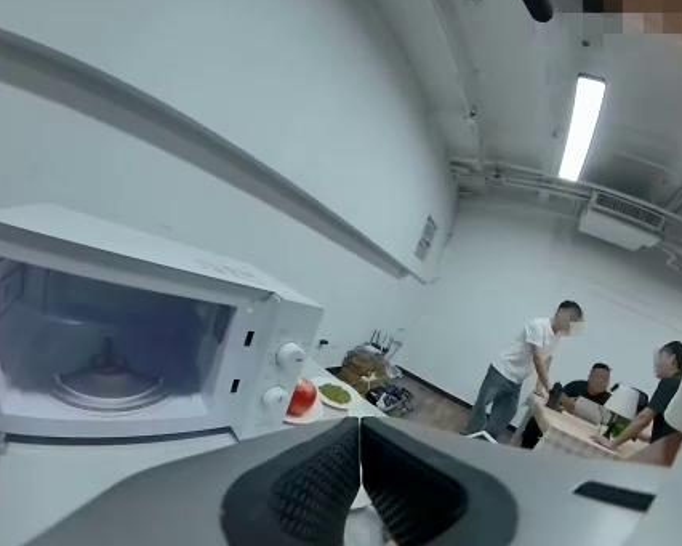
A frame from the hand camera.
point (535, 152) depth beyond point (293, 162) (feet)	2.7
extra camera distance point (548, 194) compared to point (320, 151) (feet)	3.1
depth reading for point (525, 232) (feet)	9.4
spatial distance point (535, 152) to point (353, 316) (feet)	9.3
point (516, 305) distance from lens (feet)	9.1
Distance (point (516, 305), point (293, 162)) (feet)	10.4
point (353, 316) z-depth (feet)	8.3
